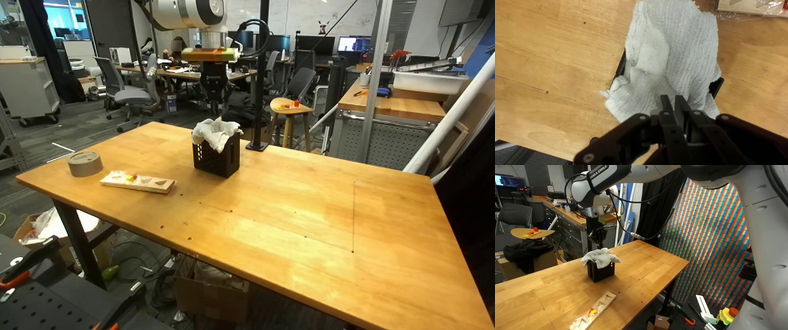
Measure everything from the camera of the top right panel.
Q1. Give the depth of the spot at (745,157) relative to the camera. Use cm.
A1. roughly 7.6 cm

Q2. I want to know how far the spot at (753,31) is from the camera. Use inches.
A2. roughly 13.0 in

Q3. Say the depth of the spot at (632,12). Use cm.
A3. roughly 32.7 cm

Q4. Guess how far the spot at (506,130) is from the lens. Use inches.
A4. roughly 15.3 in

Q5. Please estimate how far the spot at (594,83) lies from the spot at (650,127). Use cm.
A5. roughly 26.5 cm

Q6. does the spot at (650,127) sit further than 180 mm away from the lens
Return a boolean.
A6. false

